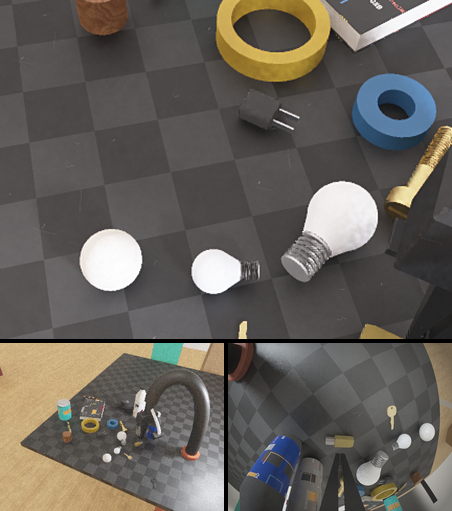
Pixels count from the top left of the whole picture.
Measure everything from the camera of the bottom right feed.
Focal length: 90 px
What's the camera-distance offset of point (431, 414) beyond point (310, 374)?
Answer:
4 cm
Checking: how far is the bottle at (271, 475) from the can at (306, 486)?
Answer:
6 cm
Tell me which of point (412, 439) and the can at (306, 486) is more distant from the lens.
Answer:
point (412, 439)
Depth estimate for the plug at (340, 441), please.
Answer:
15 cm
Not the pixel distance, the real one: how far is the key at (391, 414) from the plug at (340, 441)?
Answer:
10 cm
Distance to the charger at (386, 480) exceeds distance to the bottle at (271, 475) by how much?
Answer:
15 cm
